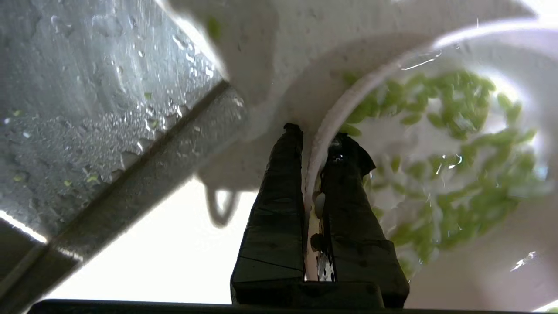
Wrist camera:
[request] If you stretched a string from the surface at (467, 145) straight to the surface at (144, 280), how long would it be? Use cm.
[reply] The distance is about 21.6 centimetres.
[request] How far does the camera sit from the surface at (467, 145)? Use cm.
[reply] Close to 14.9 centimetres.
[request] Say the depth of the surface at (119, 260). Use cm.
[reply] About 18.7 centimetres from the camera.
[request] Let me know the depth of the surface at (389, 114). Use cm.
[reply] Somewhere near 14.5 centimetres.
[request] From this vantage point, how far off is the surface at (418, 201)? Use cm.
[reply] It's roughly 15.9 centimetres from the lens.
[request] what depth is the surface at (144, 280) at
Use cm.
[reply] Roughly 19.2 centimetres from the viewpoint.
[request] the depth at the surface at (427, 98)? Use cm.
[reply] Roughly 14.1 centimetres.
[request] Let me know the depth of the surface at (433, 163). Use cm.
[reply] Depth: 15.3 centimetres.
